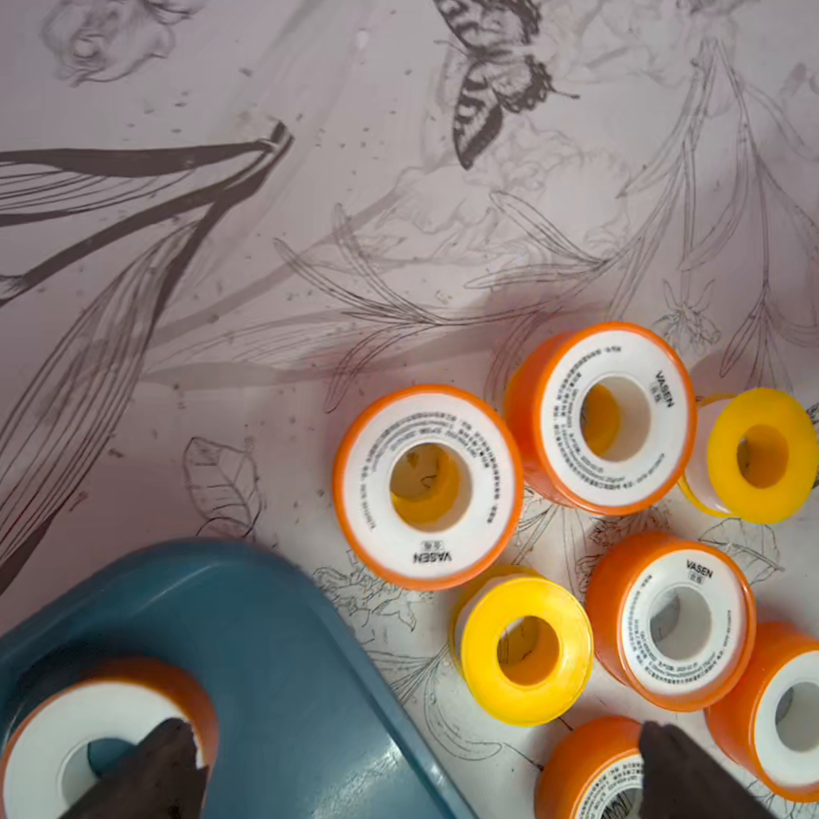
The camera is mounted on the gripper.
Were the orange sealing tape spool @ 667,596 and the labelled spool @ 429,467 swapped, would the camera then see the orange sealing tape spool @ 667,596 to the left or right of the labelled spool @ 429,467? Left.
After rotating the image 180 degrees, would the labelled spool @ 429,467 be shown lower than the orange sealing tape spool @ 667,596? Yes.
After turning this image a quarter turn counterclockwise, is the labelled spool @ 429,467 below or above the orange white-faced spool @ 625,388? Below.
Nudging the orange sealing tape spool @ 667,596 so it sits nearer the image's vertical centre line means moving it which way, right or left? Left.
